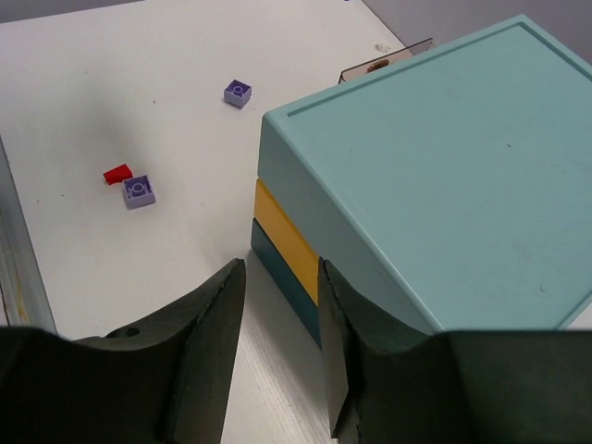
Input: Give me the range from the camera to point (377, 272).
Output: 22.8cm.
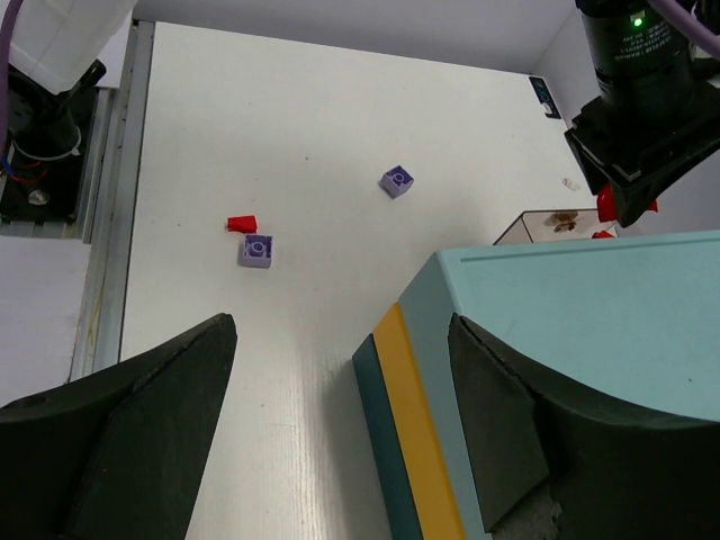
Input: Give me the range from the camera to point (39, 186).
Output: 47.8cm.
